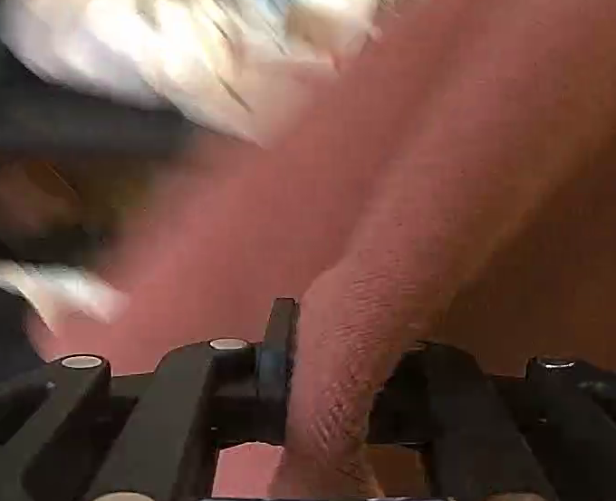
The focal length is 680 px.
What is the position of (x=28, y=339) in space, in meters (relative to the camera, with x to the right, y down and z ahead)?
(-0.188, 0.065, 0.429)

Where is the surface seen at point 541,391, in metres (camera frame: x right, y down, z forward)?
(0.031, 0.020, 0.085)

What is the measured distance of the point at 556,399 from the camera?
0.082 m

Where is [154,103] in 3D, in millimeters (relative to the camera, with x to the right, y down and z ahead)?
(-139, -130, 590)

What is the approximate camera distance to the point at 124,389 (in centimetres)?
9.0

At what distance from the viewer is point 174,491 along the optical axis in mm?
68

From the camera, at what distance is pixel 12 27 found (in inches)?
20.95

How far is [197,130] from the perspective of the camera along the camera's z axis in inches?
23.38

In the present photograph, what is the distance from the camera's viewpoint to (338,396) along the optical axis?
0.304 feet

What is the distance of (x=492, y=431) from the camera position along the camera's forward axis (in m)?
0.077

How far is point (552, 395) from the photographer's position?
0.083 metres

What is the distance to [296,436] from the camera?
0.310ft
